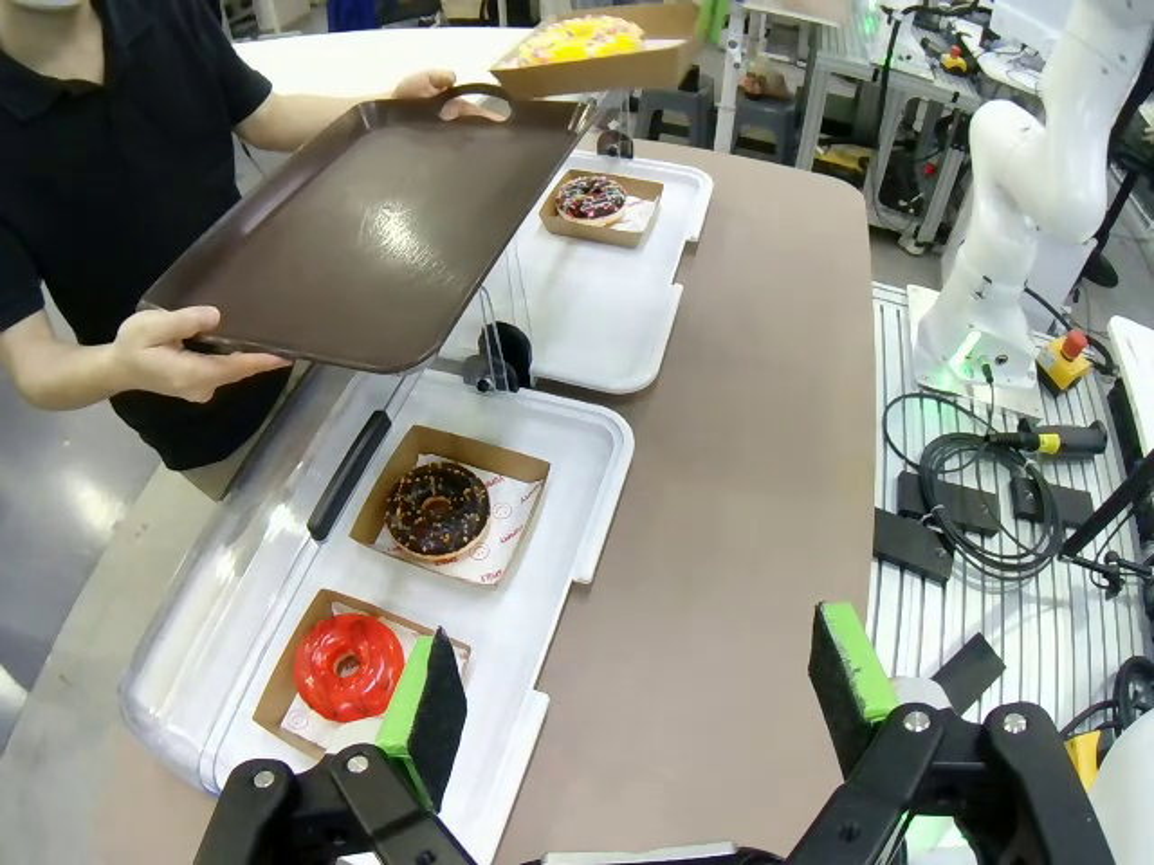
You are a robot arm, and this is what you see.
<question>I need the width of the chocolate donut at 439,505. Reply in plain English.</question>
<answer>Roughly 9.1 cm.</answer>
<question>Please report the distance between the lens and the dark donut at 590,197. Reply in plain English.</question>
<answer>Roughly 82.3 cm.</answer>
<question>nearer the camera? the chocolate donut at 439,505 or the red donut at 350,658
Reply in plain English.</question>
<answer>Pretty sure it's the red donut.</answer>
